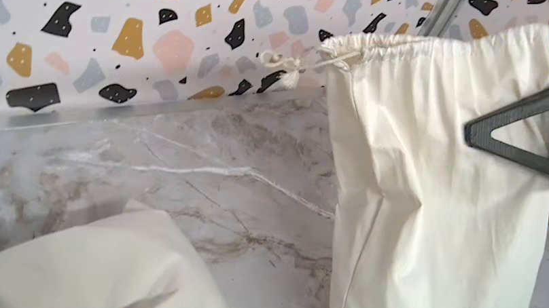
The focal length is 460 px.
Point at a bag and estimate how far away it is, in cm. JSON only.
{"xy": [439, 224], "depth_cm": 32.2}
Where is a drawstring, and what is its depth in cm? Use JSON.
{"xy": [281, 63], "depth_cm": 70.6}
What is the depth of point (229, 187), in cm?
53.8
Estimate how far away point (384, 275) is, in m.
0.316
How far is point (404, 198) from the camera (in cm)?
31.8
